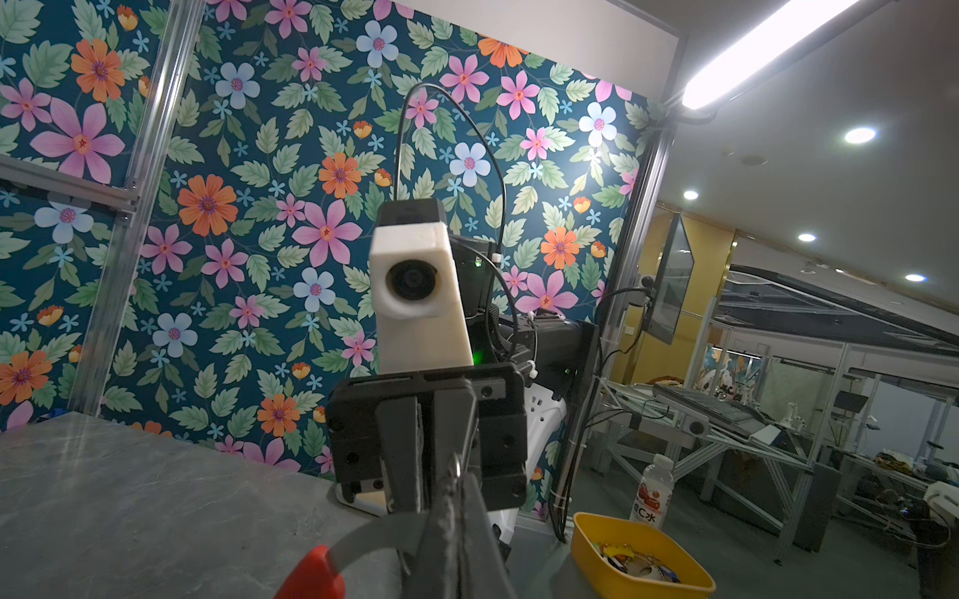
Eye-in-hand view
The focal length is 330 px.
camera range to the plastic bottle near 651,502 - 0.773 meters
